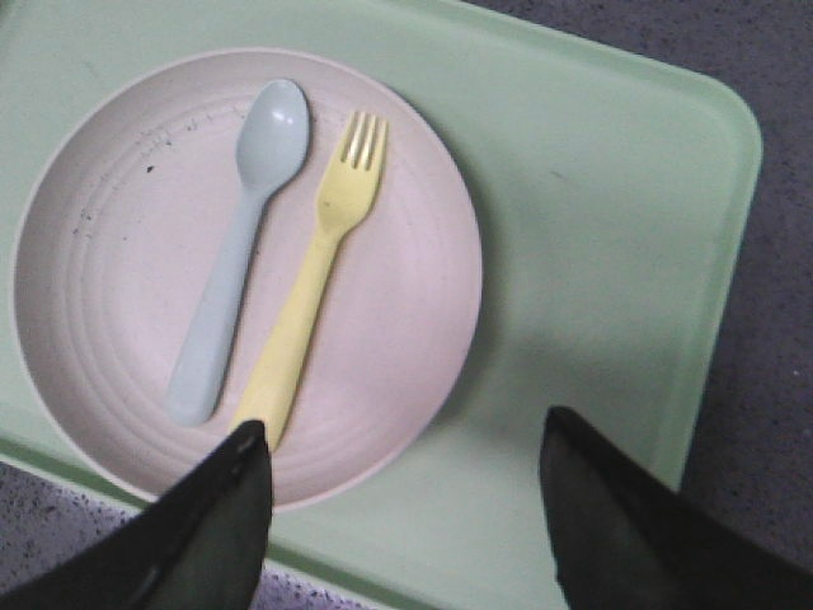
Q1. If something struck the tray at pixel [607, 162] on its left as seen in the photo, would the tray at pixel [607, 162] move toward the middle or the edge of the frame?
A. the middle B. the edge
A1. B

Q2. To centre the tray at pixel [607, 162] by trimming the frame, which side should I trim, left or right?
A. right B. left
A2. B

